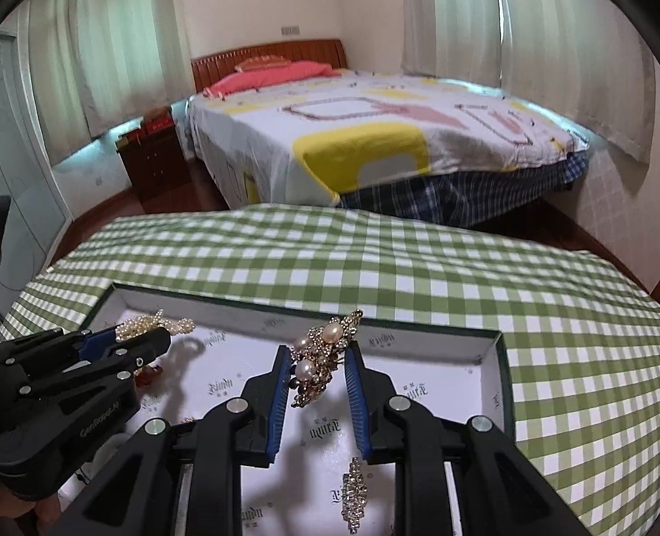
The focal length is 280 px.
Any idea how far the surface at 492,302 is from the surface at 473,159? Answer: 15.6 in
Report the depth value at the surface at 492,302. Answer: 7.7 in
How far is the pearl brooch seen at 320,357 from where the picture was taken? Answer: 4.6 in
How much distance lies between the pearl brooch seen at 320,357 and the surface at 366,355, point to point? Answer: 2.8 in
the depth at the surface at 473,159? Answer: 18.2 in
Let me know the depth of the surface at 209,86. Answer: 65.7 in
